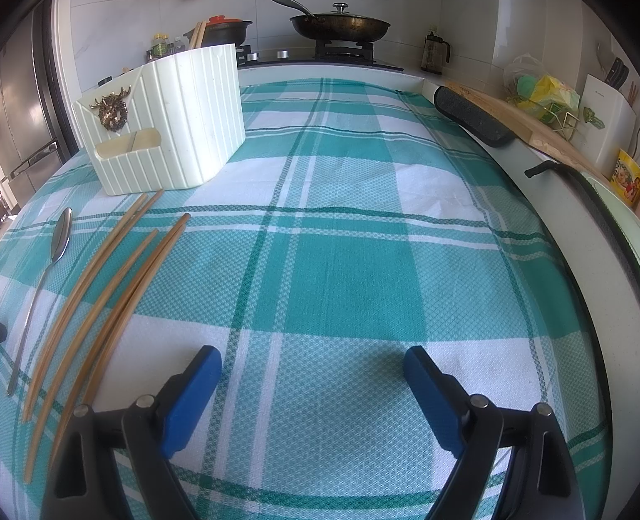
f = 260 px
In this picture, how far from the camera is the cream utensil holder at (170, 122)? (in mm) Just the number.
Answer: 156
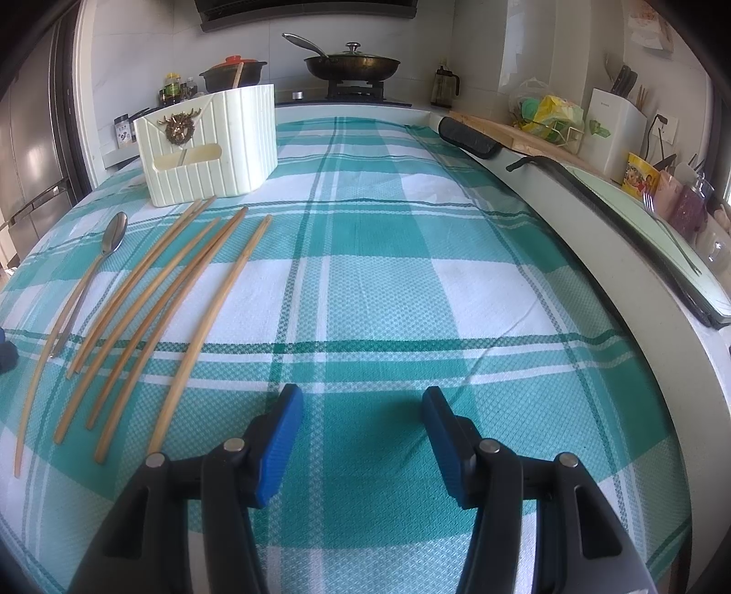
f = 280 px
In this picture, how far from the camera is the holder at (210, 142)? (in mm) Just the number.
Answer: 222
